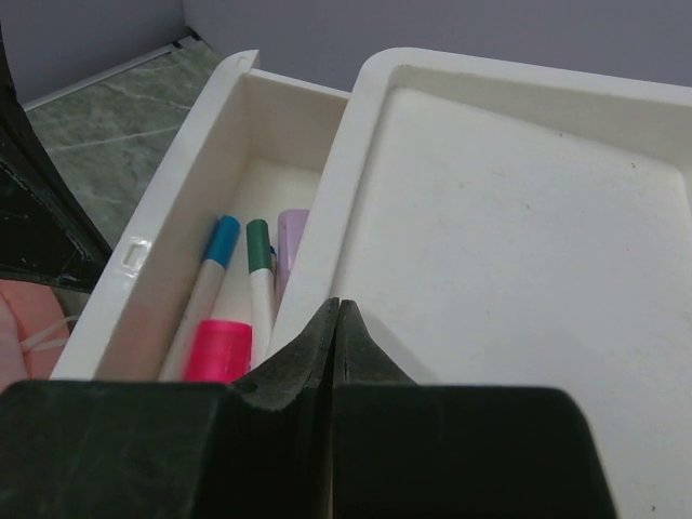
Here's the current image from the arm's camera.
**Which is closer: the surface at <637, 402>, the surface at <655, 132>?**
the surface at <637, 402>

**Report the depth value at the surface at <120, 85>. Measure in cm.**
49.8 centimeters

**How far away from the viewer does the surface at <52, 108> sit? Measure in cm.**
46.8 centimeters

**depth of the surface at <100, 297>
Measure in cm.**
16.4 centimeters

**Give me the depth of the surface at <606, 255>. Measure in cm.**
18.8 centimeters

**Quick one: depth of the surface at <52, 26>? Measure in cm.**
46.2 centimeters

